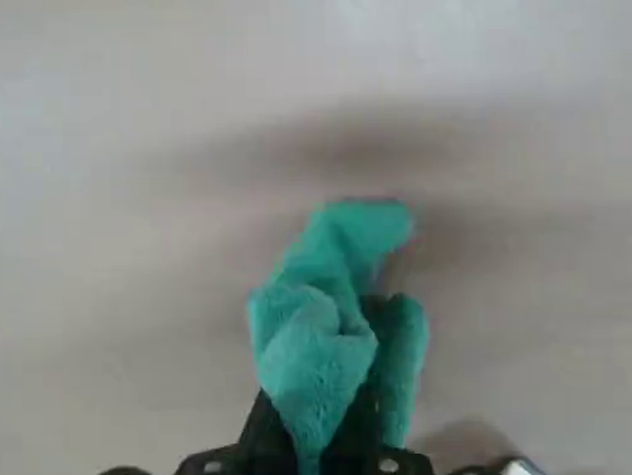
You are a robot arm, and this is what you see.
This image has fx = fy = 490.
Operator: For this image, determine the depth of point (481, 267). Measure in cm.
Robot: 23.5 cm
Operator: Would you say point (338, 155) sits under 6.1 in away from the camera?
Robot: No
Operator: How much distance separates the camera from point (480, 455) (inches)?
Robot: 10.7 in
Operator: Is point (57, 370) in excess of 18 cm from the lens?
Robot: Yes
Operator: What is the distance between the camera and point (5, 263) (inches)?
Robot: 11.0 in
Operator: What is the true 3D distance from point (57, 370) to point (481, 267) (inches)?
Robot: 10.1 in
